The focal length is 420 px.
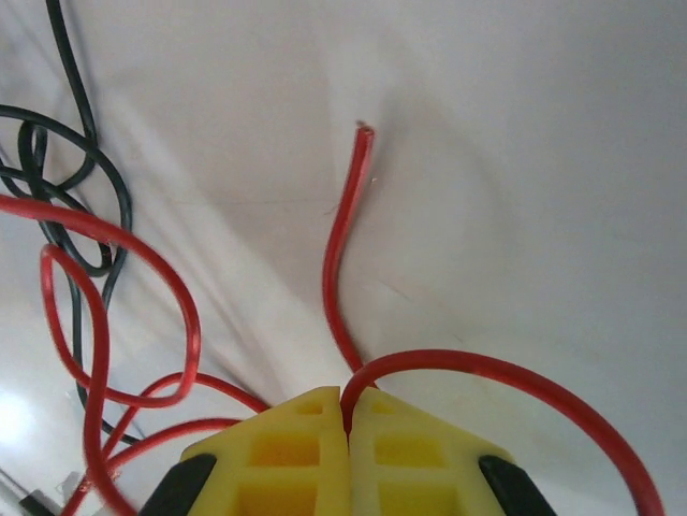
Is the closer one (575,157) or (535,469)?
(575,157)

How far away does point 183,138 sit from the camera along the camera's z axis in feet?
0.345

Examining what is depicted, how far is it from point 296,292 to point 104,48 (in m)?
0.082

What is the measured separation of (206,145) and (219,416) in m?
0.093

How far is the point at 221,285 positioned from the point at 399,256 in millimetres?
57

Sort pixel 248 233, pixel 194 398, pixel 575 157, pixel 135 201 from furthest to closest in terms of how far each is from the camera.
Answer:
pixel 194 398, pixel 135 201, pixel 248 233, pixel 575 157

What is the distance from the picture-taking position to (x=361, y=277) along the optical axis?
90mm

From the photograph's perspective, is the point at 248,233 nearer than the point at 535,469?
No

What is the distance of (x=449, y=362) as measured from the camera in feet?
0.252

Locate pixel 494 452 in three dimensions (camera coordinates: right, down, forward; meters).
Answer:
(0.024, 0.030, 0.065)

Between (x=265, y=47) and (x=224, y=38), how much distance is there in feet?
0.037

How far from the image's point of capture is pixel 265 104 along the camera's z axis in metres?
0.088

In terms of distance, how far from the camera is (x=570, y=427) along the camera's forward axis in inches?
2.98

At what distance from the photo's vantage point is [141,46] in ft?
0.335

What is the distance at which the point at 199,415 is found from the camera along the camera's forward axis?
152mm

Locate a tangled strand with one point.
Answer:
[332,258]

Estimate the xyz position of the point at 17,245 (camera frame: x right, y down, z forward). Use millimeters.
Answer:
(-149, -6, 192)

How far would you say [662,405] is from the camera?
6.6cm
